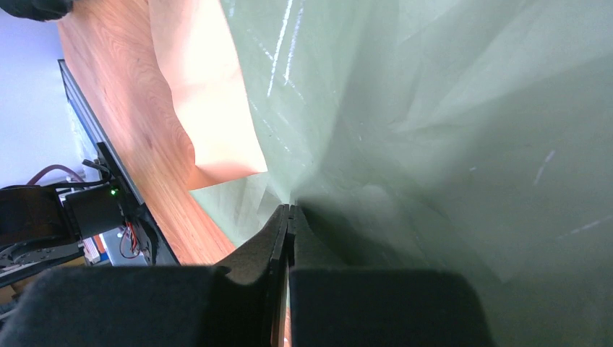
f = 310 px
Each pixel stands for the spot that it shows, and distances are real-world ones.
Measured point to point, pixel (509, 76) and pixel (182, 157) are 9 inches apart.
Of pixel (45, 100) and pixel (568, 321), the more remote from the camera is pixel (45, 100).
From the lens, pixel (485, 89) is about 3 inches away.
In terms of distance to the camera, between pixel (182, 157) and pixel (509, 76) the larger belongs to pixel (182, 157).
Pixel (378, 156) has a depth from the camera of 4 inches.
